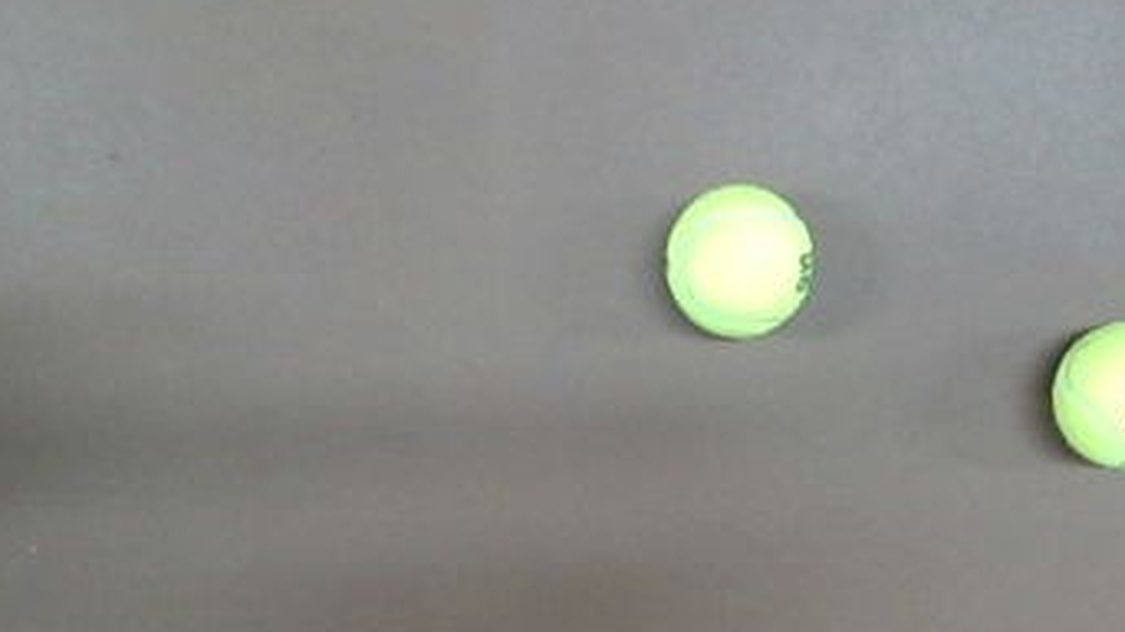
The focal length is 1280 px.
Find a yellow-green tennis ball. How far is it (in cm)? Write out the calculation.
Position in the image: (738, 264)
Opposite edges: (738, 185), (738, 337)
Span in the image = 337 - 185 = 152 px
True span: about 6.8 cm
Depth = focal length * true span / span in the image = 1280 * 6.8 / 152 = 57.3 cm
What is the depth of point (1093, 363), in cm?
57.2
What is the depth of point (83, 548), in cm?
65.5
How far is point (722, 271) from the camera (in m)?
0.563
